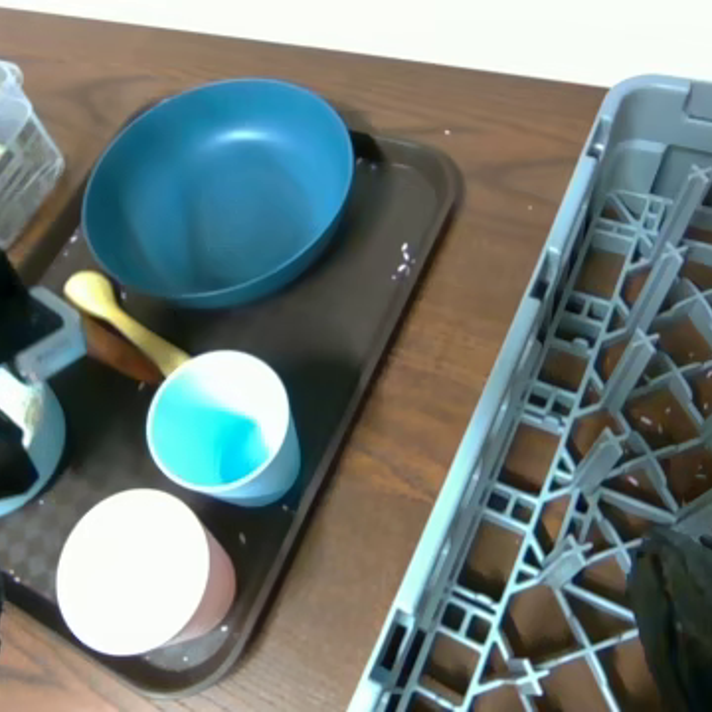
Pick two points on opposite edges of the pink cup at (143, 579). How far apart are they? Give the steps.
Real size ~ 7.7 cm
Edge pixels: (115, 494), (165, 644)
Size in the image = sqrt((165 - 115)**2 + (644 - 494)**2) = 158 px
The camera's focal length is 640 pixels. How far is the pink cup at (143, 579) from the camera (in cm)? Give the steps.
Depth = focal length * real size / size in the image = 640 * 7.7 / 158 = 31.2 cm
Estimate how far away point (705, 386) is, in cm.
36.5
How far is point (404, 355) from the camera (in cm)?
42.4
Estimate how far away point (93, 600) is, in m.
0.306
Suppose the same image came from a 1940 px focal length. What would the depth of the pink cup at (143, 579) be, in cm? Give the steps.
Depth = focal length * real size / size in the image = 1940 * 7.7 / 158 = 94.5 cm
